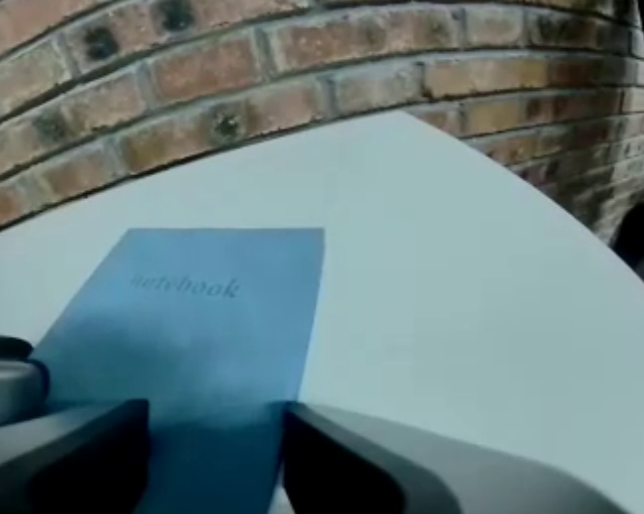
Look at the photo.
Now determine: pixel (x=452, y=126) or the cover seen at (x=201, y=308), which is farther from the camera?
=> pixel (x=452, y=126)
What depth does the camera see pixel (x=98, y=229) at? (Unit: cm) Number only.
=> 21
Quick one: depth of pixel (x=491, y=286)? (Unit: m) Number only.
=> 0.15
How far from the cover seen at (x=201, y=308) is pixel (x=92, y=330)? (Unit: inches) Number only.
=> 2
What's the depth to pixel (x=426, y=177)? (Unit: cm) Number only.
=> 23
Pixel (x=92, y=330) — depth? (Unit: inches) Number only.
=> 4
